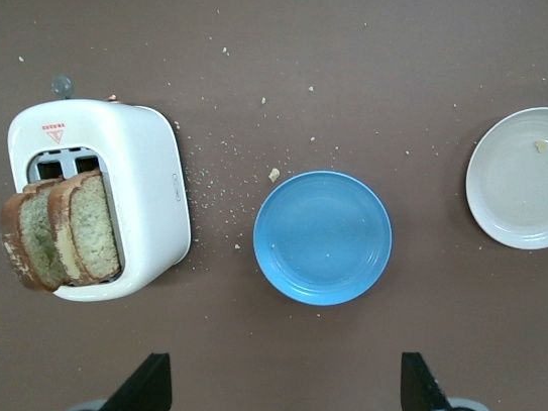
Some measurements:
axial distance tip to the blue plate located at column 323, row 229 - 41.2 centimeters.
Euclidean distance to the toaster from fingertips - 37.2 centimeters.
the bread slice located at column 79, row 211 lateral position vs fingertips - 21.1 centimeters left.
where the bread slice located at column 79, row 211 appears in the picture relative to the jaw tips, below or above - Above.
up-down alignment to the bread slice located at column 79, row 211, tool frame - 4.6 centimeters up.
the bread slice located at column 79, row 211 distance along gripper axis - 20.9 centimeters.
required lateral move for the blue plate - Right.
